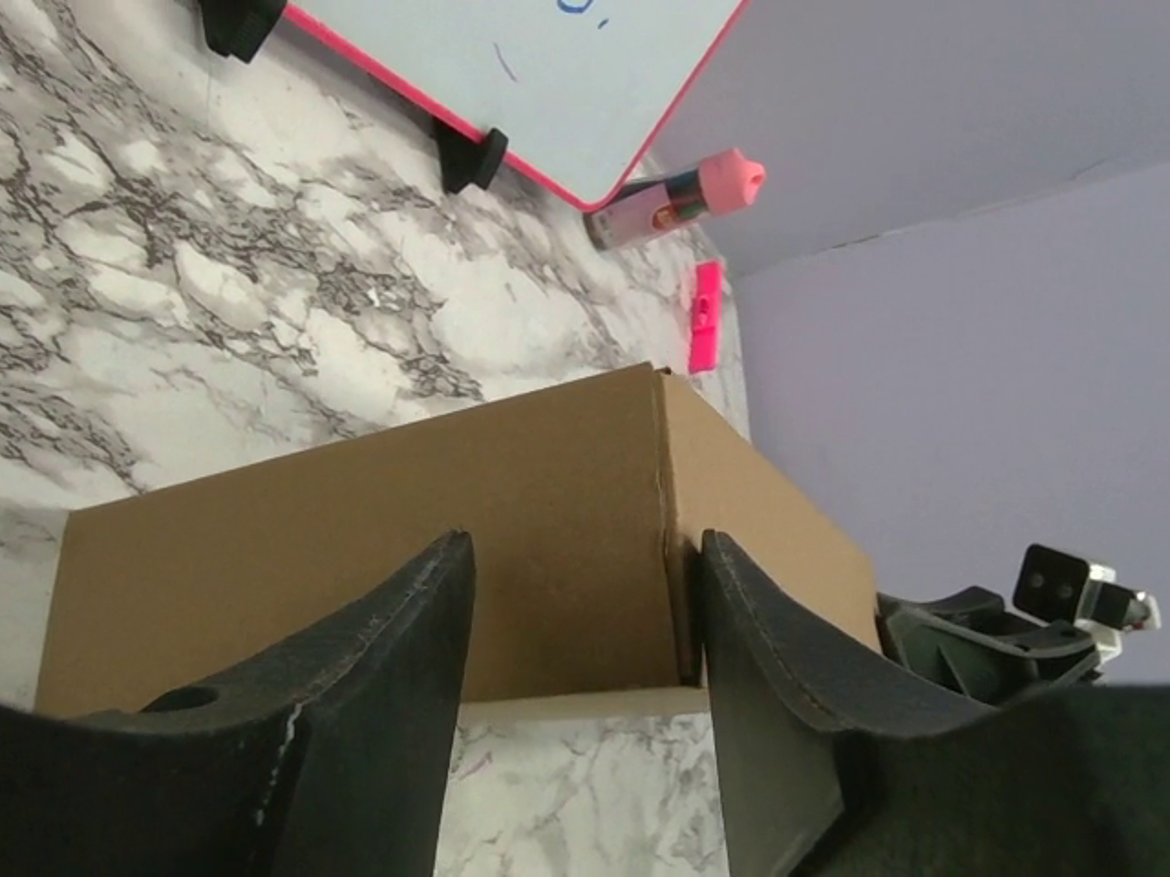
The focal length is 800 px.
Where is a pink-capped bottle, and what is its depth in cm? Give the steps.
Position in the image: (662, 201)
Edge pixels: (588, 228), (764, 168)
Size in the image = √((764 - 588)² + (228 - 168)²) = 186 px
True size ≈ 13.6 cm
Depth = focal length · true size / size in the image = 800 · 13.6 / 186 = 58.5 cm
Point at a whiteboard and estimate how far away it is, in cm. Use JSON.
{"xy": [562, 72], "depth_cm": 42.8}
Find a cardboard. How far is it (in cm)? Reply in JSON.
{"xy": [587, 470], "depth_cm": 14.8}
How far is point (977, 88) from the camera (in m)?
0.727
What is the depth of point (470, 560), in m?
0.141
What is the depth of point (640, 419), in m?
0.147
